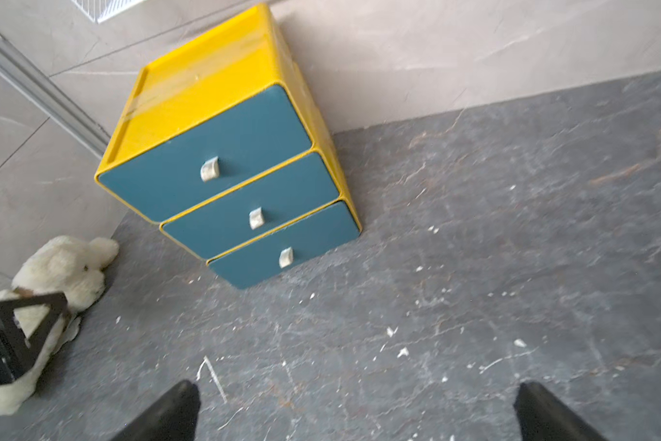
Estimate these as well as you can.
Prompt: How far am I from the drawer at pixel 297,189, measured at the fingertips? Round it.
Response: 28 centimeters.

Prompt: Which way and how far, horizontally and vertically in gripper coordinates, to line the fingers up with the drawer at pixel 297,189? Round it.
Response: Left: 7 centimeters, down: 5 centimeters.

